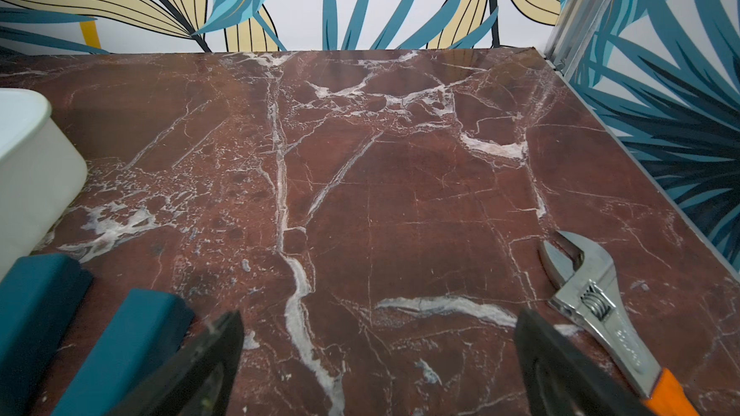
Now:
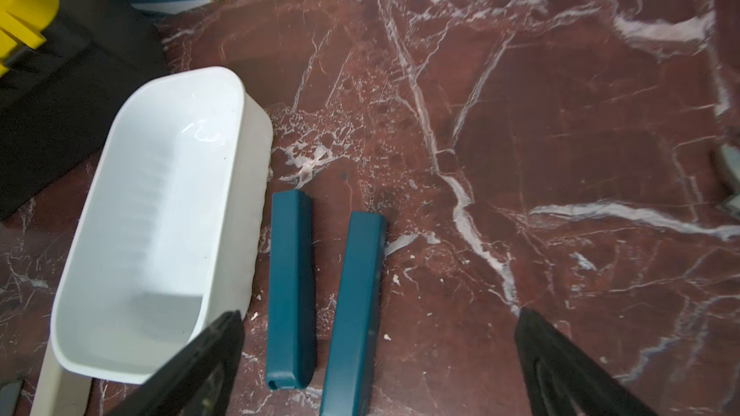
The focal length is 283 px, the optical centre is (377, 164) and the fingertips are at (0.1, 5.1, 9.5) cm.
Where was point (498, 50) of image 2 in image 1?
[367, 142]
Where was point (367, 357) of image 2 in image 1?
out of view
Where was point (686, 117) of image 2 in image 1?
[516, 217]
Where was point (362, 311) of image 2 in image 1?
out of view
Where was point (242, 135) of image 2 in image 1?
[8, 165]
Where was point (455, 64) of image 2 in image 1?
[326, 147]
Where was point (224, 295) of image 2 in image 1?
out of view
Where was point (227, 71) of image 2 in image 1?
[38, 94]
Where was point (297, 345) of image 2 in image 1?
out of view
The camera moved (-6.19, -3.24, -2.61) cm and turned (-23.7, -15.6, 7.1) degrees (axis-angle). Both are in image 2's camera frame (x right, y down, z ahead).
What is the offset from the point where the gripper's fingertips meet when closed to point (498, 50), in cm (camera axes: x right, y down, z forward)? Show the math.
Match in image 1: (367, 142)
Lens distortion: small
Without the rotation = (367, 142) rotated by (23.7, 15.6, -7.1) degrees = (439, 6)
Shift in x = 439 − 498 = -59 px
Pixels from centre = 439 − 377 = 62 px
Depth = (focal length × move right − pixels from centre × move ahead) / shift = (283 × (-6.19) − 62 × (-2.61)) / (-59) = (-1751.77 − (-161.82)) / (-59) = -1589.95 / (-59) = 26.9 cm
Right of the camera ≈ 11.6 cm
Down from the camera ≈ -10.1 cm
From the fingertips = (right, down, depth) − fingertips = (11.6, -10.1, 26.9) − (0.1, 5.1, 9.5) = (11.5, -15.2, 17.4) cm
Would closing now pinch that exact spot? no
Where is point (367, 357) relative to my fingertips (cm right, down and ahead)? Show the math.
Match in image 1: out of view, so can't triangulate
Estimated depth ≈ 20.4 cm
Right of the camera ≈ -0.7 cm
Down from the camera ≈ 13.0 cm
From the fingertips = (right, down, depth) − fingertips = (-0.7, 13.0, 20.4) − (0.1, 5.1, 9.5) = (-0.8, 7.9, 10.9) cm
Would closing now pinch that exact spot? no
